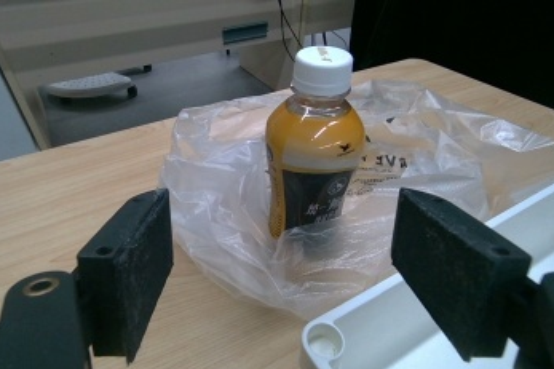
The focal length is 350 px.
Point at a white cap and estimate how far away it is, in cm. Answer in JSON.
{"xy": [321, 67], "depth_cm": 17.0}
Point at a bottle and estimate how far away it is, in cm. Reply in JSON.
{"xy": [315, 136], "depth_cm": 18.5}
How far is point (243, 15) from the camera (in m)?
1.434
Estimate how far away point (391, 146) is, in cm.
35.2
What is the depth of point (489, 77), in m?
1.250
